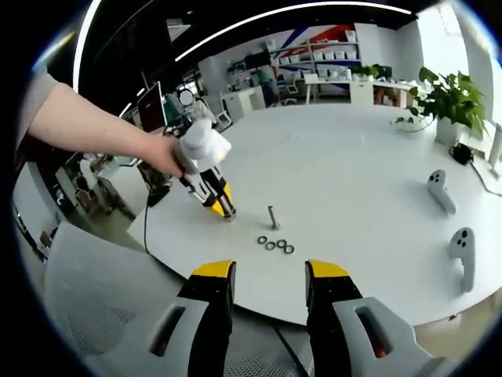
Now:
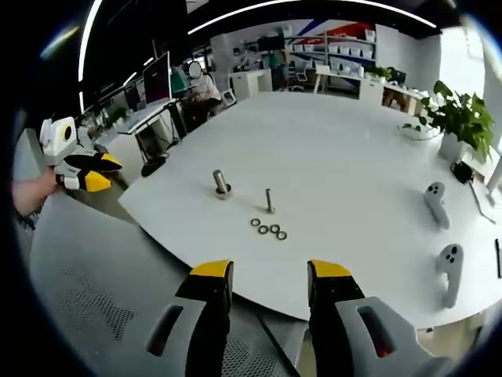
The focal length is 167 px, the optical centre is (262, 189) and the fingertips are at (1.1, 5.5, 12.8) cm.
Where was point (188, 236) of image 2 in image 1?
[199, 259]
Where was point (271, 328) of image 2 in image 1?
[287, 339]
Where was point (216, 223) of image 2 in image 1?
[224, 244]
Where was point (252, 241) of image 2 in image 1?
[261, 258]
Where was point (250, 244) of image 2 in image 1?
[259, 261]
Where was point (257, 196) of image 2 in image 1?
[261, 214]
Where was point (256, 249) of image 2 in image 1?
[264, 265]
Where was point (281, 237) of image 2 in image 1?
[289, 251]
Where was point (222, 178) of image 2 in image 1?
[226, 200]
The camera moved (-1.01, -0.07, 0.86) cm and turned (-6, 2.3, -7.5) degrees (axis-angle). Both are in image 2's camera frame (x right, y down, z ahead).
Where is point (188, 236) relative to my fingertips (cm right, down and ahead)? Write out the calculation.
In image 1: (199, 259)
Lens distortion: too large to triangulate
Estimated depth: about 30.6 cm
Right of the camera: about -15.1 cm
Down from the camera: about 9.4 cm
Offset = (right, down, depth) - fingertips = (-15.1, 9.4, 30.6) - (1.1, 5.5, 12.8) = (-16.2, 3.9, 17.8) cm
If I closed now, would that point be between the fingertips? no
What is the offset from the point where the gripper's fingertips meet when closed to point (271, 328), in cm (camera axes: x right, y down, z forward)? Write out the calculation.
In image 1: (287, 339)
Lens distortion: too large to triangulate
Estimated depth: about 17.3 cm
Right of the camera: about 1.1 cm
Down from the camera: about 19.5 cm
Offset = (right, down, depth) - fingertips = (1.1, 19.5, 17.3) - (1.1, 5.5, 12.8) = (0.0, 14.0, 4.5) cm
If I closed now, would that point be between the fingertips? no
